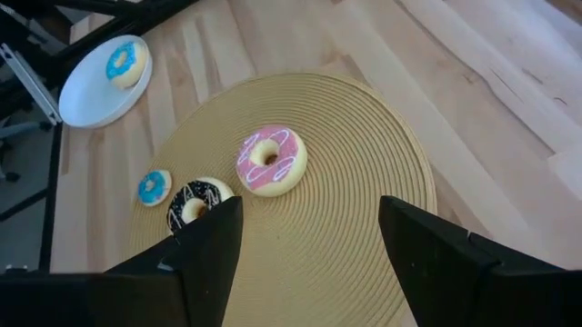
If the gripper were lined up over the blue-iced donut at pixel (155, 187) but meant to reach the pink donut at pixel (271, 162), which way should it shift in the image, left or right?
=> right
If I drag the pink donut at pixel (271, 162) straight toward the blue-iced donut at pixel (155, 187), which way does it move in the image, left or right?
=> left
